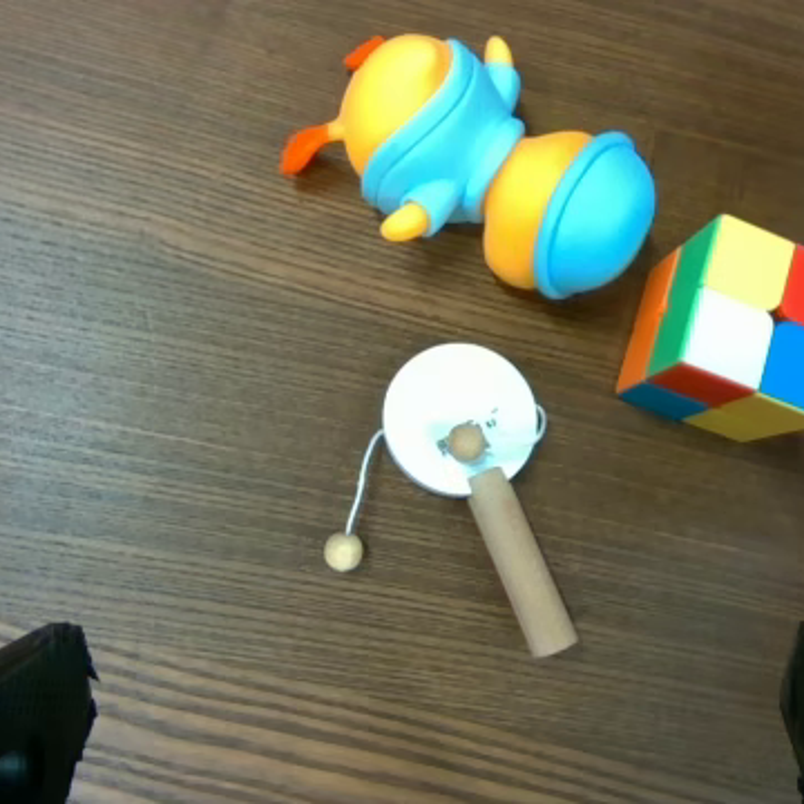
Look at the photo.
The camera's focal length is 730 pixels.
Question: Considering only the vertical axis of the image, is the wooden handle down or up from the colour cube @ x=735, y=360?
Answer: down

Question: left or right: which way does the colour cube @ x=735, y=360 go to reach the wooden handle?
Answer: left

